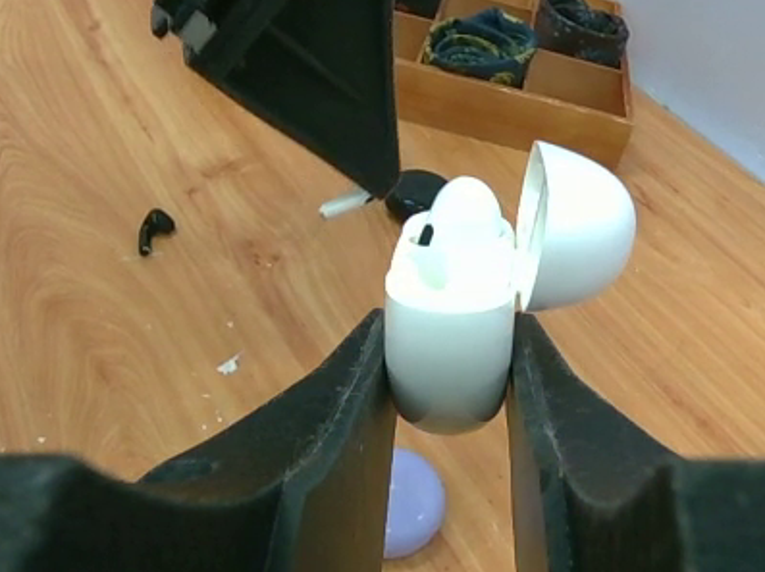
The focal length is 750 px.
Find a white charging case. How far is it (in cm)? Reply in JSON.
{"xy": [459, 289], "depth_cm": 11.1}
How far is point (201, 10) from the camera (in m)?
0.205
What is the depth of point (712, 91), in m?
0.720
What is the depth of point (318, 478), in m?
0.074
